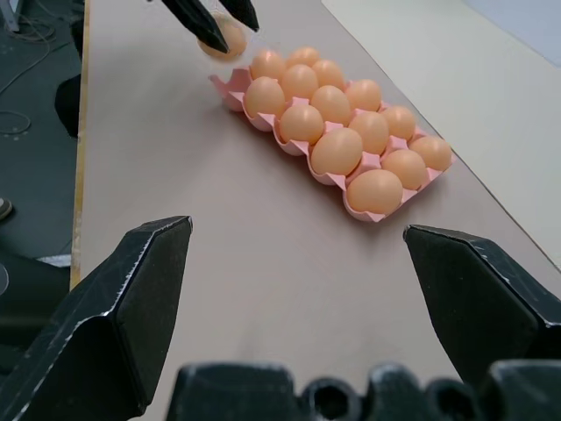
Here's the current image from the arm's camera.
Q1. Looking at this photo, is pixel [259, 126] or pixel [280, 234] farther from where the picture was taken?
A1. pixel [259, 126]

Q2. What's the z-distance of the bare cup at [227, 85] from the camera?
A2. 36.3 cm

Q3. Find the depth of pixel [237, 139].
A3. 33.8 cm

Q4. Say whether pixel [221, 120] is located less than 20 cm from the camera that shot this. (Y/N)
A4. N

